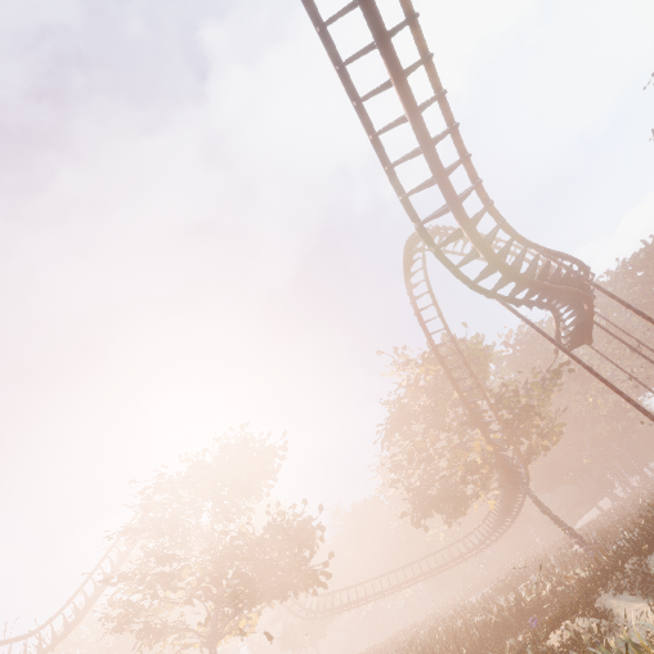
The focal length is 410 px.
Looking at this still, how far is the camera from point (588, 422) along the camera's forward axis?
63.2m

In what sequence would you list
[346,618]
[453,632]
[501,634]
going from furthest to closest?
[346,618] → [453,632] → [501,634]

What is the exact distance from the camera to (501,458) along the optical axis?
2865cm

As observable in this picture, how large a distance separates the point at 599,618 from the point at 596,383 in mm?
72418

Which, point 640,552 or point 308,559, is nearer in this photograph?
point 640,552

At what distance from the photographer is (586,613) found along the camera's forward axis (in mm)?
13437

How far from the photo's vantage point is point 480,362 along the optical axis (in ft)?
109

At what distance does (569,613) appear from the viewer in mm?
14250

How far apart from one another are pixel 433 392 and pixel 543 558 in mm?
22338

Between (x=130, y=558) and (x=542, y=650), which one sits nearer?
(x=542, y=650)

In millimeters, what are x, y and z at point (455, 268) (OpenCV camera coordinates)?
(4143, -1878, 12830)

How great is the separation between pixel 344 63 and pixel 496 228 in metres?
6.31

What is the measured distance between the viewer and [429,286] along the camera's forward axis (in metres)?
27.1

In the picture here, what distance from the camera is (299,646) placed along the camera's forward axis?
50.8 metres

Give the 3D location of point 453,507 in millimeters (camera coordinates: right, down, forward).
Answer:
(9288, 12998, 29264)

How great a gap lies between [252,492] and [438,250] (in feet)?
60.9

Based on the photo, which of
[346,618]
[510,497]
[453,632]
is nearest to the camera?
[453,632]

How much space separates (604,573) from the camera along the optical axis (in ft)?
52.9

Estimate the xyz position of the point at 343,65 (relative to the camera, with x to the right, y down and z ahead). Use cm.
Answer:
(45, -646, 1005)

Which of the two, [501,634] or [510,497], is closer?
[501,634]

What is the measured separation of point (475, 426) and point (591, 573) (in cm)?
1202

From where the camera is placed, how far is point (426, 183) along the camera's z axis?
1130cm

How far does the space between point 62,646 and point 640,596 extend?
65.1 metres
